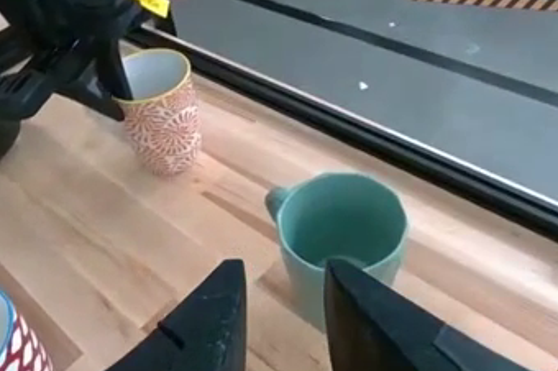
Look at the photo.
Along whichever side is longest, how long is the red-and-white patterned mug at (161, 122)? 0.124 metres
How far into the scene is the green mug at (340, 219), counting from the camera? 0.415 metres
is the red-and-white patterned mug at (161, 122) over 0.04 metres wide yes
